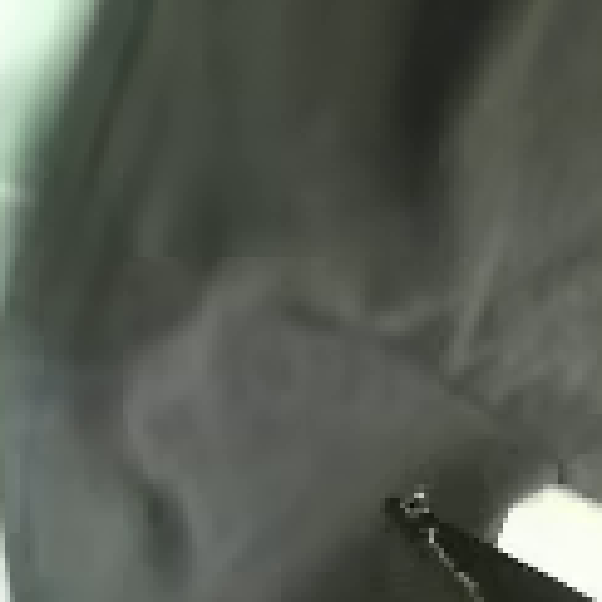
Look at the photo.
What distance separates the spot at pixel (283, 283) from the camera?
21.3 centimeters
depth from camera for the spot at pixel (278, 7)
17.0 centimeters
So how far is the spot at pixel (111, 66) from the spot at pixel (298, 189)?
5.1 centimeters
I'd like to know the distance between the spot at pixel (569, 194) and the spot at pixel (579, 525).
19.8 centimeters
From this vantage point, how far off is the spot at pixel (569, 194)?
26.3 centimeters
